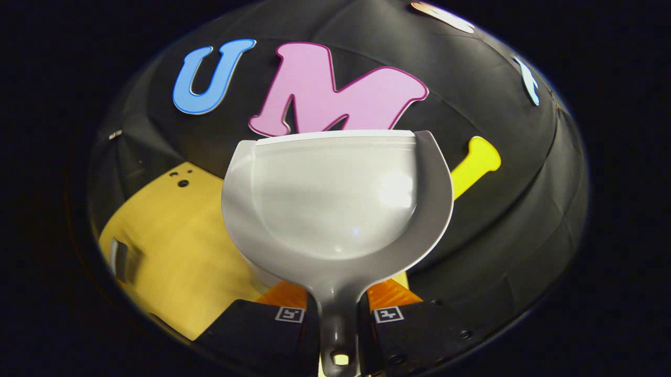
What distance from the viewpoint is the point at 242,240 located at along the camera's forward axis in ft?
0.381

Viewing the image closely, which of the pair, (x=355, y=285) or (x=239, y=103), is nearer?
(x=355, y=285)

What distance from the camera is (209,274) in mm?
262

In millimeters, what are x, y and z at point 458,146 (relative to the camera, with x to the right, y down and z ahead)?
(312, -135, 332)

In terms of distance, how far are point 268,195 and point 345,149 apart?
92mm

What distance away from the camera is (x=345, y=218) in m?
0.149

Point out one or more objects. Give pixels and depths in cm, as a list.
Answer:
- grey plastic dustpan [335,203]: 15.2 cm

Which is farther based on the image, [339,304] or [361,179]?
[361,179]

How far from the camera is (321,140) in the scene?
0.161m

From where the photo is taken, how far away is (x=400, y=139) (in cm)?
15.7

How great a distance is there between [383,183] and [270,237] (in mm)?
121

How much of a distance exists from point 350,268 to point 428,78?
401 millimetres

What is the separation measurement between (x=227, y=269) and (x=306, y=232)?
316 mm

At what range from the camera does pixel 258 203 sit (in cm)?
15.6

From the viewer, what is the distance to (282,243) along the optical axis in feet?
0.469

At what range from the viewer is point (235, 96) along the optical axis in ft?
0.926

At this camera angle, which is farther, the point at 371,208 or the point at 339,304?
the point at 371,208

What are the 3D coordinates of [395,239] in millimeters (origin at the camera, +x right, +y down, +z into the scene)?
(52, 47, 137)
